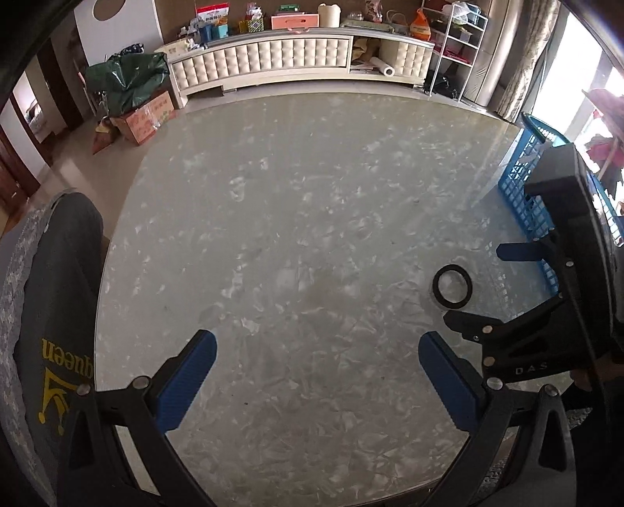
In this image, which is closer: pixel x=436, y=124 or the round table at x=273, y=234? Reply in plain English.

It looks like the round table at x=273, y=234 is nearer.

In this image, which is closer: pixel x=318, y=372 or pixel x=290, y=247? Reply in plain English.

It looks like pixel x=318, y=372 is nearer.

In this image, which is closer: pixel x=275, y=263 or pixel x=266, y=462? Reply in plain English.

It looks like pixel x=266, y=462 is nearer.

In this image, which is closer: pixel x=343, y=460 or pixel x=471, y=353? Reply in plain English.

It looks like pixel x=343, y=460 is nearer.

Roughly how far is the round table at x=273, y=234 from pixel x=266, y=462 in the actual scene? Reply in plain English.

My estimate is 20.3cm.

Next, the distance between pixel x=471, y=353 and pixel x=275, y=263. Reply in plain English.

About 20.1cm.

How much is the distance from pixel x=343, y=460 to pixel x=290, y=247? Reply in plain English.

roughly 19.2cm

